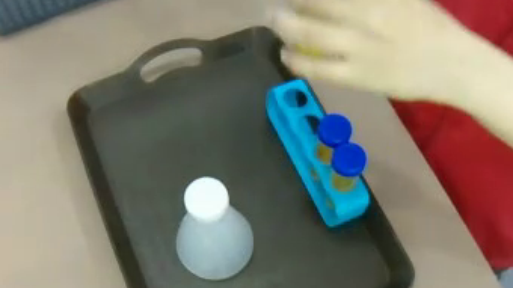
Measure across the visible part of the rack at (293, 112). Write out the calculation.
Real span: about 17.4 cm
Edge pixels: (281, 85), (353, 219)
Apparent span = sqrt((353 - 281)^2 + (219 - 85)^2) = 152 px
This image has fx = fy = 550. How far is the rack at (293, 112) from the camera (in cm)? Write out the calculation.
Distance from the camera = focal length * real span / apparent span = 550 * 17.4 / 152 = 63.0 cm
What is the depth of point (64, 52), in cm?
70.8
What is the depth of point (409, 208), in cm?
63.4
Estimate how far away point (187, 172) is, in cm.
63.5
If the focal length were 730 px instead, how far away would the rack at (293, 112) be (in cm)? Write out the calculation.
Distance from the camera = focal length * real span / apparent span = 730 * 17.4 / 152 = 83.6 cm
